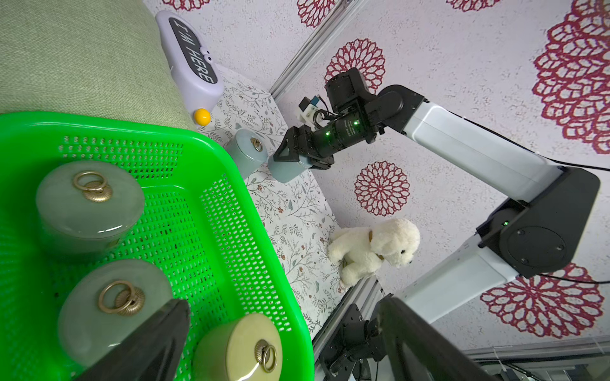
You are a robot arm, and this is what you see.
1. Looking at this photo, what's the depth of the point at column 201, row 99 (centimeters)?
37.8
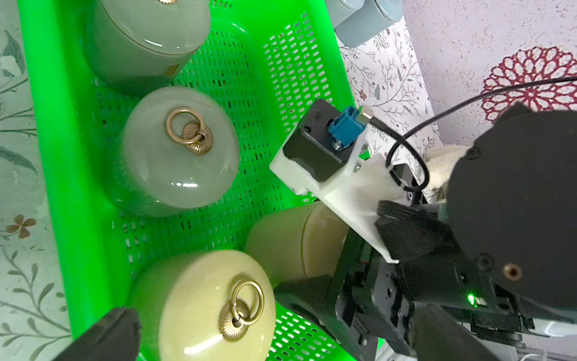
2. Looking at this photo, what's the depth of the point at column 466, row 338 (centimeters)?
7.9
